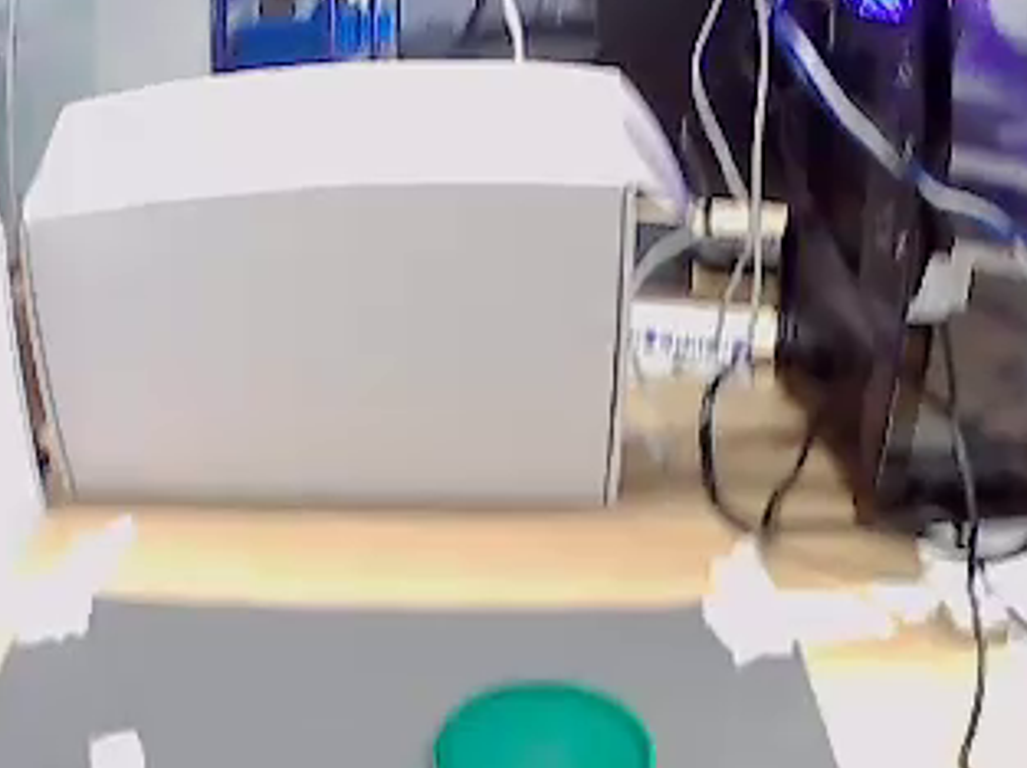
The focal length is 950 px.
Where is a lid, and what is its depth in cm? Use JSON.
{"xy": [543, 763], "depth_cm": 35.2}
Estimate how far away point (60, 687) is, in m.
0.379
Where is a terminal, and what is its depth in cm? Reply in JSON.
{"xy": [123, 763], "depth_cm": 34.2}
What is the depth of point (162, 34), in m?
3.743
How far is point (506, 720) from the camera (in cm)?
37.3
